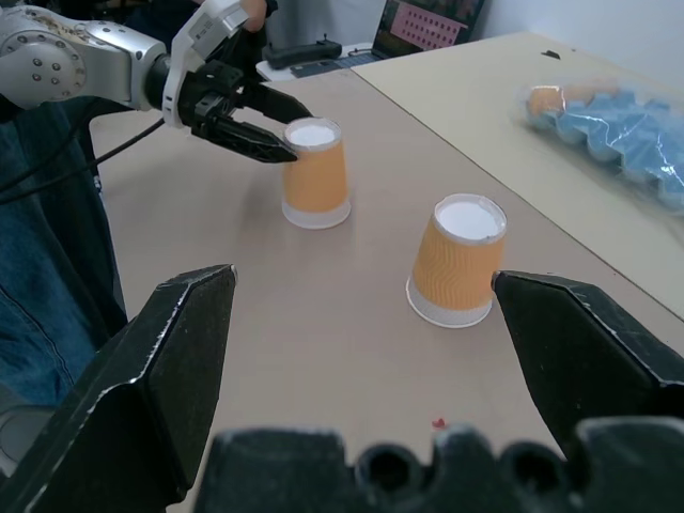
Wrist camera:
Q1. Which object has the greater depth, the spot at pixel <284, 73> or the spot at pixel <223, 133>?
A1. The spot at pixel <284, 73>.

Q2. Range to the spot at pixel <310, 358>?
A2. 29.8 centimeters.

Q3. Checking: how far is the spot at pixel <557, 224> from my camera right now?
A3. 40.4 centimeters.

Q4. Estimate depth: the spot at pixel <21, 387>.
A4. 75.5 centimeters.

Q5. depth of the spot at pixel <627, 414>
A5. 6.1 centimeters.

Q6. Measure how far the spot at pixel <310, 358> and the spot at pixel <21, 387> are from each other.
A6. 73.4 centimeters.

